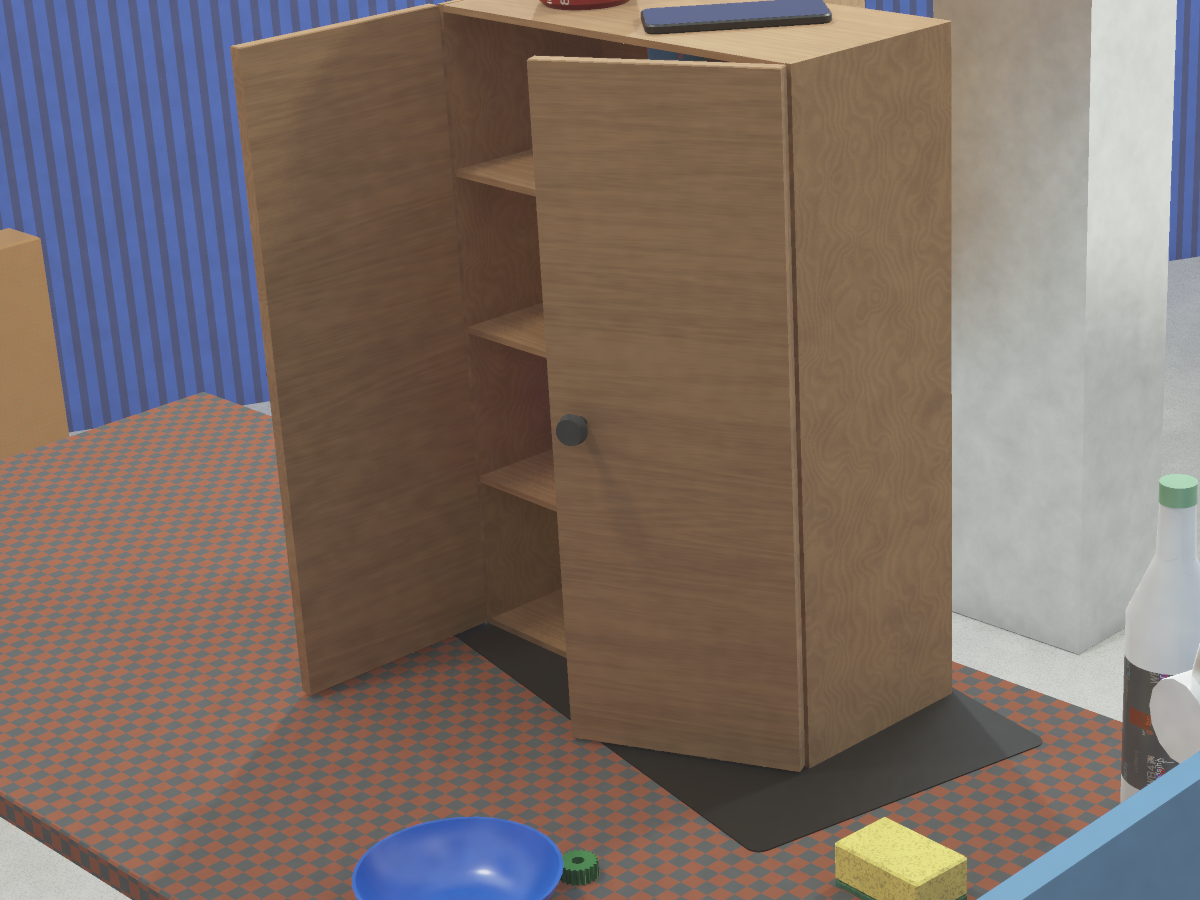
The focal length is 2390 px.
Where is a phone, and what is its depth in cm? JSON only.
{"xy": [734, 16], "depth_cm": 201.3}
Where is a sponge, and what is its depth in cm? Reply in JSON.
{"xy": [898, 865], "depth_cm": 186.6}
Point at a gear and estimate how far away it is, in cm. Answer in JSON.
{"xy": [579, 868], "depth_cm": 193.8}
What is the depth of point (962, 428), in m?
4.163
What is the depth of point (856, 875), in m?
1.893
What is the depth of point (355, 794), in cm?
209.9
